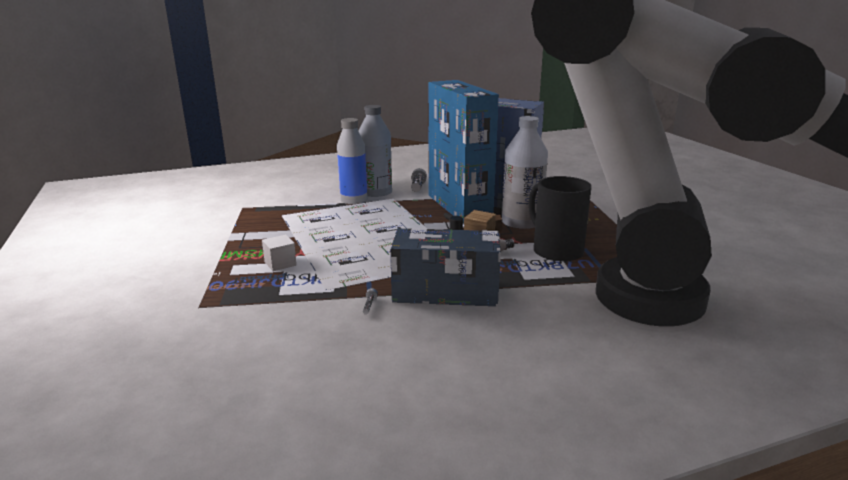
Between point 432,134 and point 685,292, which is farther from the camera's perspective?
point 432,134

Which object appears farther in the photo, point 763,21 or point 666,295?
point 763,21

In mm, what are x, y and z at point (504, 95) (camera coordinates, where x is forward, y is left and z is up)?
(4000, -542, 972)

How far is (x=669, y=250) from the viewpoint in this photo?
2.236 ft

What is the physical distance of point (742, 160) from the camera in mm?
1344

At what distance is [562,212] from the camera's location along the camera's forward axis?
0.846 m

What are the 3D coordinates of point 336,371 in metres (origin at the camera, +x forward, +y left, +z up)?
(0.637, 0.094, -0.141)

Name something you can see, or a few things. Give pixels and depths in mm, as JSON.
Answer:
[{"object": "cube", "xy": [279, 252], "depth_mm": 847}, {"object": "bolt", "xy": [418, 179], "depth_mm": 1156}]

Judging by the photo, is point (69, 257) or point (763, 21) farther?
point (763, 21)

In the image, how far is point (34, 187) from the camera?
2811 millimetres

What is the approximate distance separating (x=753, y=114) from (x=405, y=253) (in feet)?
1.336

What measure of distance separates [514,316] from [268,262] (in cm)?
36.5

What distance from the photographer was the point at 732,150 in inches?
135.06

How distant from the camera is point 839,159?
3.188 meters

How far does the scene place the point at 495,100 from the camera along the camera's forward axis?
944mm

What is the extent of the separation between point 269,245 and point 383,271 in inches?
6.55

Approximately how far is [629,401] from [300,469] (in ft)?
1.057

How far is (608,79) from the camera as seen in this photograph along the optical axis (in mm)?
645
